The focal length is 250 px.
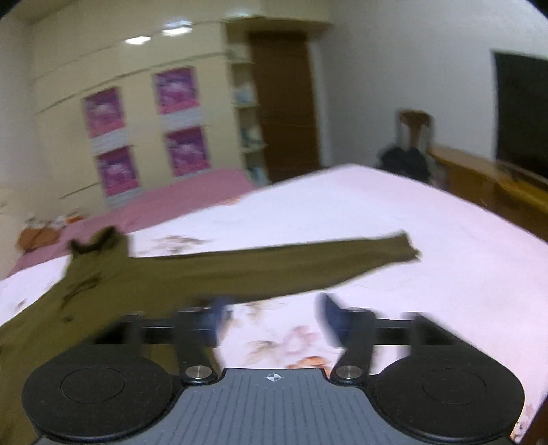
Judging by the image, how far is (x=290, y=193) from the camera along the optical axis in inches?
26.17

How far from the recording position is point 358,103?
2127 mm

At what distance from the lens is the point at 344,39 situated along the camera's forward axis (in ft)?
6.116

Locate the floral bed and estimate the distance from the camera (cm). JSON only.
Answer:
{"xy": [393, 219], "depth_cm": 47.1}

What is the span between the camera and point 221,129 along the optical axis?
217.4 cm

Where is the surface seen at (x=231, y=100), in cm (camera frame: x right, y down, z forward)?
(-40.8, -123.0, 207.9)

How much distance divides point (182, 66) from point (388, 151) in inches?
73.57

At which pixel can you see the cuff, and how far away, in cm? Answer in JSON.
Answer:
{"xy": [400, 248], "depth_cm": 39.6}

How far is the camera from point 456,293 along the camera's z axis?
0.286 metres

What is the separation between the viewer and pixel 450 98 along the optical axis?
123.2 centimetres

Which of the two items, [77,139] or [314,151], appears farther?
[314,151]

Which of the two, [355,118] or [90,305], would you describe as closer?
[90,305]

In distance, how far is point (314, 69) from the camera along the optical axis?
2423 millimetres

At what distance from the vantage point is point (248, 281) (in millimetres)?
374

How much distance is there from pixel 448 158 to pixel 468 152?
294 mm

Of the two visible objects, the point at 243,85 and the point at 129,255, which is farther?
the point at 243,85

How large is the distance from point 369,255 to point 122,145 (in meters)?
2.317

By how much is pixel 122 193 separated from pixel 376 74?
8.326ft

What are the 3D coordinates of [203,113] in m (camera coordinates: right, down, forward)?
(-0.653, -1.103, 2.052)
